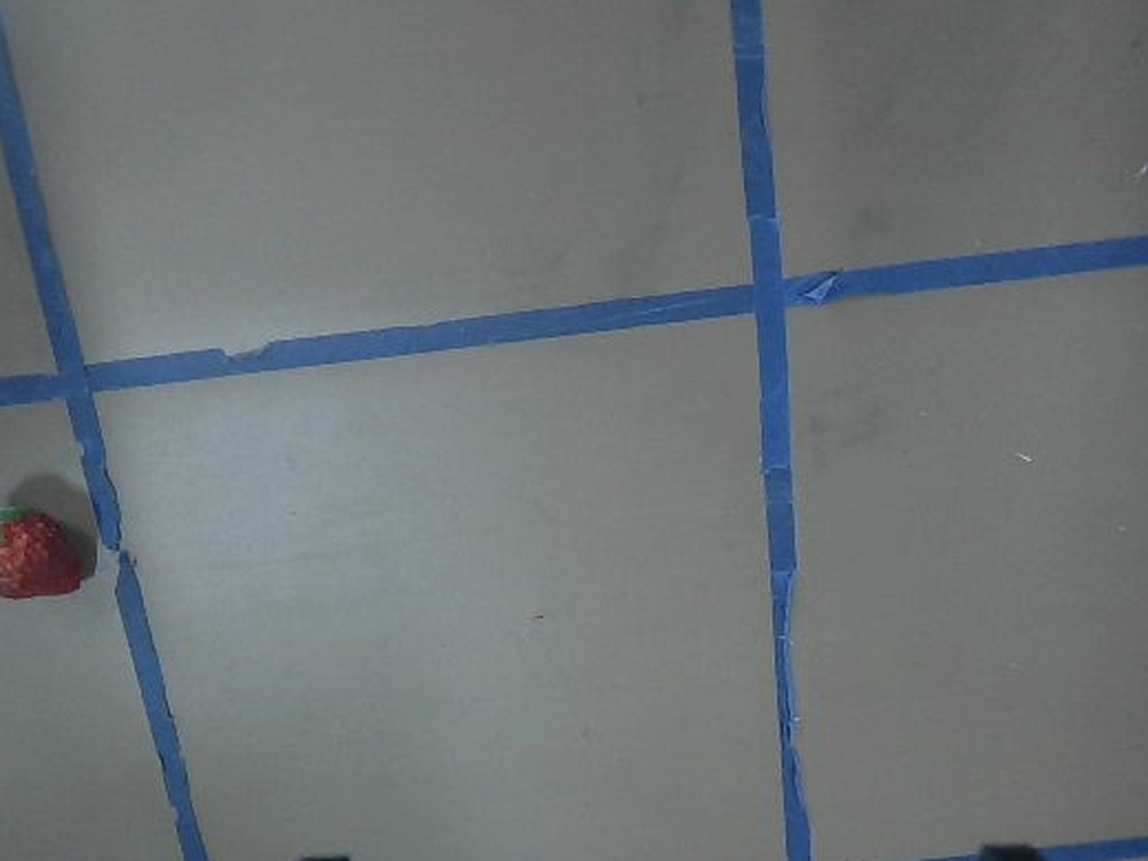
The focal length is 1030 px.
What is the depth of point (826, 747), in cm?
39.8
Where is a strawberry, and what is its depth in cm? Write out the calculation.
Position in the image: (20, 557)
Opposite edges: (23, 508), (23, 597)
Size in the image = 597 - 508 = 89 px
Real size ≈ 3.0 cm
Distance from the camera = focal length · real size / size in the image = 1030 · 3.0 / 89 = 34.7 cm
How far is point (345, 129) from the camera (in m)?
0.33
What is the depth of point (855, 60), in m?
0.33
